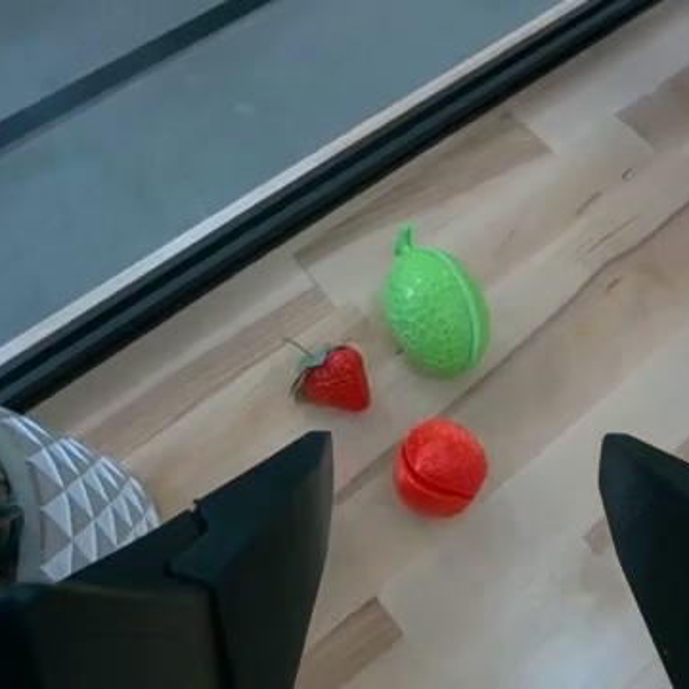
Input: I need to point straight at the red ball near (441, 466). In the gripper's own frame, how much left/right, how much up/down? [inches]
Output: right: 0.1 / down: 3.5
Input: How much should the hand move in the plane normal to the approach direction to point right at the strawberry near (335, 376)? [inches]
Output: left: 1.9 / down: 2.4
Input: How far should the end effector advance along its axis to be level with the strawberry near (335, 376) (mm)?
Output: 185
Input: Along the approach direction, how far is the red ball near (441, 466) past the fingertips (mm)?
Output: 147
